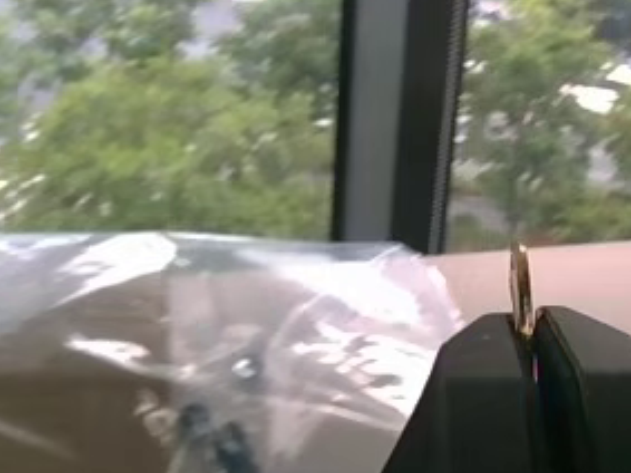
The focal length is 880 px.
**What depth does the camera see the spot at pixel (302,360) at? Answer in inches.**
Around 18.1 in

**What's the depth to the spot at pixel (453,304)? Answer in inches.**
Around 21.8 in

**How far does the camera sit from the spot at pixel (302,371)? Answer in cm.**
Around 45.2 cm

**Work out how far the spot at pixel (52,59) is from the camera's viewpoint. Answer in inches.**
Around 41.7 in

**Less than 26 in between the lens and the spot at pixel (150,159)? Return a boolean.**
False

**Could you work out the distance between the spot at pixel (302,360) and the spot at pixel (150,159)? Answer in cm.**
Around 69.9 cm

